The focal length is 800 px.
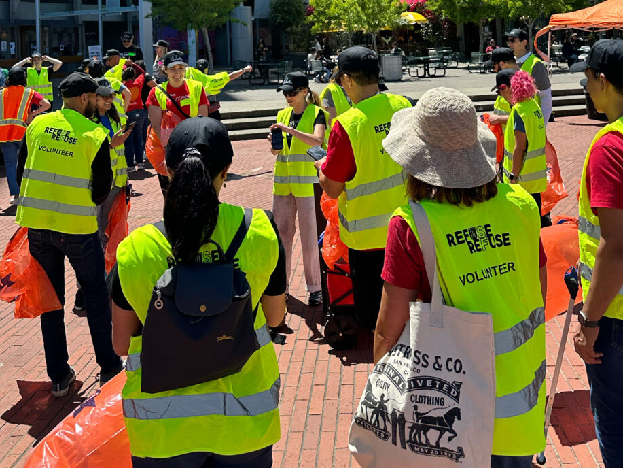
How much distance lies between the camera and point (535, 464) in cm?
407

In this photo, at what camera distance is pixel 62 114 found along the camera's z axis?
517 centimetres

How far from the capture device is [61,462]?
11.3ft

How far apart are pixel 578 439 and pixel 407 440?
226 centimetres

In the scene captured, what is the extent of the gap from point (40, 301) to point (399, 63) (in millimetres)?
22586

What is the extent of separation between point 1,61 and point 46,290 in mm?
22042

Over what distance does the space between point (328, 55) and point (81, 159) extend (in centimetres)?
2481

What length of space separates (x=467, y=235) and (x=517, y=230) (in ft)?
0.68

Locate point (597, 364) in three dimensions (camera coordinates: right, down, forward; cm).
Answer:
(115, 52, 318)

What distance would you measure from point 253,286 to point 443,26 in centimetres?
3735

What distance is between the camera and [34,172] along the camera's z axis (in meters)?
5.16

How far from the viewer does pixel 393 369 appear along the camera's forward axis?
253 cm

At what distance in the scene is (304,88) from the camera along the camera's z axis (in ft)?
21.5

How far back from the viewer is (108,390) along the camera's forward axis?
364cm

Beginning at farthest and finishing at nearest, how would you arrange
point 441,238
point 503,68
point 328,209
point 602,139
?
point 503,68, point 328,209, point 602,139, point 441,238

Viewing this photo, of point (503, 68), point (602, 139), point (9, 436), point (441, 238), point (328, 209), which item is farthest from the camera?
point (503, 68)

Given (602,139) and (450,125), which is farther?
(602,139)

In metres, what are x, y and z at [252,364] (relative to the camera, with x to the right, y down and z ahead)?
(-0.19, 0.43, 2.65)

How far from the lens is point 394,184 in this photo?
474cm

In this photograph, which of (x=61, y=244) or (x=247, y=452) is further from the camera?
(x=61, y=244)

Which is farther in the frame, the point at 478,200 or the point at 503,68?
the point at 503,68

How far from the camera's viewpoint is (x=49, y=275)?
206 inches

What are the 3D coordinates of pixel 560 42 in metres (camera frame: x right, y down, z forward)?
(12.18, -9.37, 38.89)
